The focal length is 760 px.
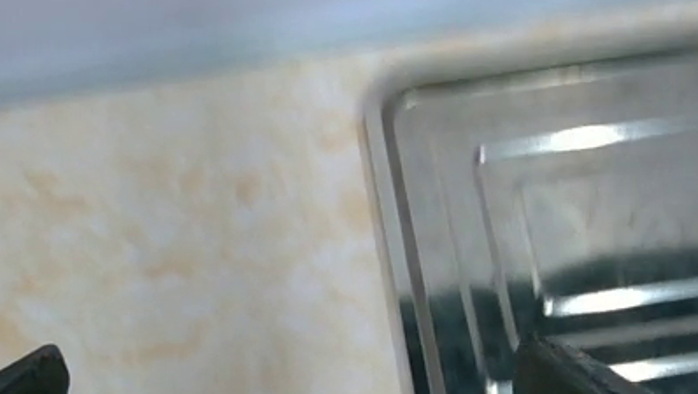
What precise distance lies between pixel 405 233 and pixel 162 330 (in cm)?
16.1

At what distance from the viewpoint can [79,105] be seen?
1.670ft

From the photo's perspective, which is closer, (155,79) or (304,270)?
(304,270)

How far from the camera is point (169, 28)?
0.501 metres

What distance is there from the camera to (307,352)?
1.469 ft

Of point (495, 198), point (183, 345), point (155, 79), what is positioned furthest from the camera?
point (155, 79)

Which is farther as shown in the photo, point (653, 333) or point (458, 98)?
point (458, 98)

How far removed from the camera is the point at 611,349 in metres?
0.447

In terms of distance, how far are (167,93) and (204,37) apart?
45mm

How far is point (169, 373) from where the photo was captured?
0.442 m

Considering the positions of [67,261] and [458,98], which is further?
[458,98]

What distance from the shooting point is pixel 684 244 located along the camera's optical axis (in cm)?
47.2

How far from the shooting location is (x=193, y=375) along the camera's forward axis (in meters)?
0.442

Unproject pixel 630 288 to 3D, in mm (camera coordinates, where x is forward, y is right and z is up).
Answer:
(461, 168, -55)

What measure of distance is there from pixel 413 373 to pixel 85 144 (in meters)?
0.261

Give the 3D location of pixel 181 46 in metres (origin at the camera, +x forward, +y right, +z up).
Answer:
(0.515, -0.114, 0.101)

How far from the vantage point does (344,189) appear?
0.486 metres

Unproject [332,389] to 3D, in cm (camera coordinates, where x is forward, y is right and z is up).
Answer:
(43.9, -1.0, -11.4)

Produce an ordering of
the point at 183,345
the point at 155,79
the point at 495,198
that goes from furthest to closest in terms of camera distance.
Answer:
the point at 155,79, the point at 495,198, the point at 183,345

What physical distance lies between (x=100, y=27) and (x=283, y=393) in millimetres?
259

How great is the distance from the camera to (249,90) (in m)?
0.513

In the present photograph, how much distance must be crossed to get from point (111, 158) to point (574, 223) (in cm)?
29.9

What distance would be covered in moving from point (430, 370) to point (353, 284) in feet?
0.228
